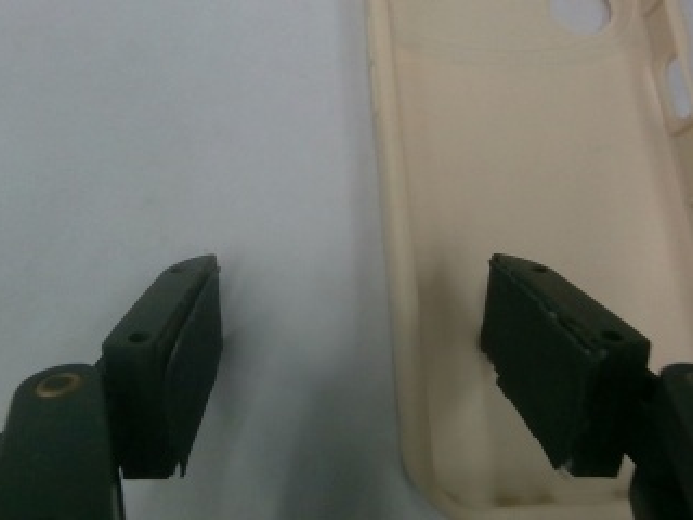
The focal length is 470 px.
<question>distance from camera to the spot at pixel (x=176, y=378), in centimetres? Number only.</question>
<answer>6.3</answer>
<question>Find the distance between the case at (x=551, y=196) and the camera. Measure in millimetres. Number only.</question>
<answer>124</answer>
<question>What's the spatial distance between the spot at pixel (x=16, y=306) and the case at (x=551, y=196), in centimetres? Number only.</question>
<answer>13.1</answer>
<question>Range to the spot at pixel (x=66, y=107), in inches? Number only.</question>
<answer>4.4</answer>
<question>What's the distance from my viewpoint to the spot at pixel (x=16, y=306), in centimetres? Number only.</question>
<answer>10.0</answer>
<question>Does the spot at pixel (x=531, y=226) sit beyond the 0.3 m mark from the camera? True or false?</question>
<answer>false</answer>
